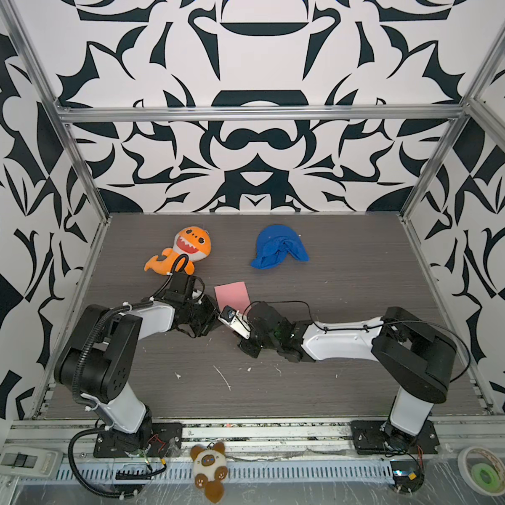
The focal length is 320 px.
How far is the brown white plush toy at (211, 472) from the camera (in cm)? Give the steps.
Opposite edges: (193, 475), (229, 470)
Real size ~ 7.8 cm
Size in the image = sqrt((229 - 193)**2 + (475 - 470)**2) = 36 px
Depth = focal length * real size / size in the image = 320 * 7.8 / 36 = 69.3 cm
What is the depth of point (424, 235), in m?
1.193
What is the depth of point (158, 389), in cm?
83.8
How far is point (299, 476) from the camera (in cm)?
71.2
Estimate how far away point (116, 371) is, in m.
0.479
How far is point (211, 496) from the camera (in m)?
0.683
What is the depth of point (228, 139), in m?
1.052
